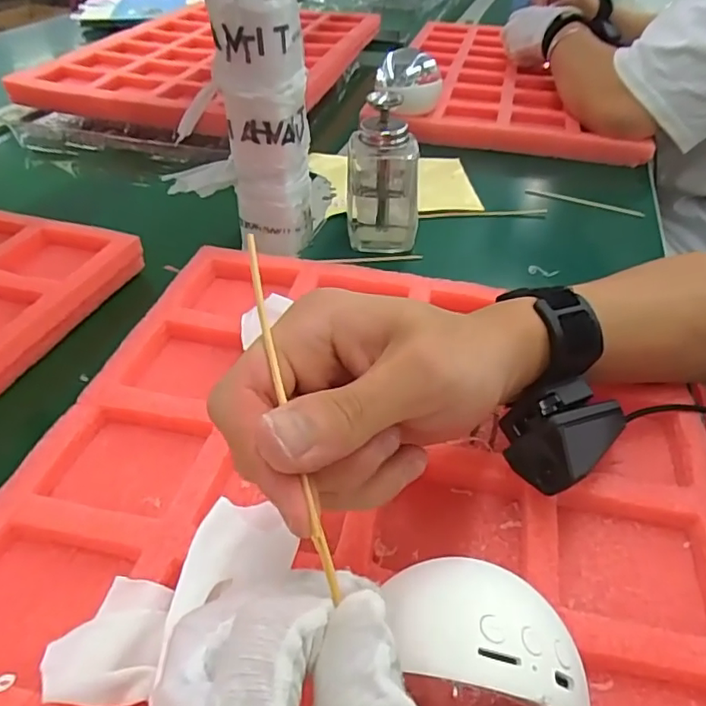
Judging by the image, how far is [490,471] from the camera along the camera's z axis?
10.73 inches

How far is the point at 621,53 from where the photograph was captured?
22.55 inches

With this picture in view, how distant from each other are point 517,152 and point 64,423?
0.53 metres

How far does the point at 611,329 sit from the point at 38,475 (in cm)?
28.2

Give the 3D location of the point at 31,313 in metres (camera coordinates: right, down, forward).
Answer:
(-0.206, -0.026, 0.379)

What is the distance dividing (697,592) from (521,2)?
1.35m

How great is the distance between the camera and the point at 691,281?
0.965 feet

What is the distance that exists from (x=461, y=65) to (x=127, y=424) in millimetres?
710

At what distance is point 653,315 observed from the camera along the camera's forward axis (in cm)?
28.0

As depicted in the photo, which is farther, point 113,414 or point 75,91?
point 75,91

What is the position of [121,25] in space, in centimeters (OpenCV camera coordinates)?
(-41.8, -59.4, 101.6)

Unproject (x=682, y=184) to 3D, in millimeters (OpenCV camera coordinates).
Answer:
(445, -228, 717)

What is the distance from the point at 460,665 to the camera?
158 millimetres

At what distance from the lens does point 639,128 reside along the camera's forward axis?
0.58 metres

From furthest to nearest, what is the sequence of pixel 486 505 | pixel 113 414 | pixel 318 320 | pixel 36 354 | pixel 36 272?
pixel 36 272 → pixel 36 354 → pixel 113 414 → pixel 486 505 → pixel 318 320

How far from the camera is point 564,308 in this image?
0.25m

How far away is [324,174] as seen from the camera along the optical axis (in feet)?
1.91

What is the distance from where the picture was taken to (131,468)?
29.7 centimetres

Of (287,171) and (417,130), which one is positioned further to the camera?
(417,130)

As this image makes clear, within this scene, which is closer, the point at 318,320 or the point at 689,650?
the point at 318,320

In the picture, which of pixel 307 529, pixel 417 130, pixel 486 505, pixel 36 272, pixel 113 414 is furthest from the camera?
pixel 417 130

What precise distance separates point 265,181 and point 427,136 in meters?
0.29

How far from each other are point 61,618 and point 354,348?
0.17 meters
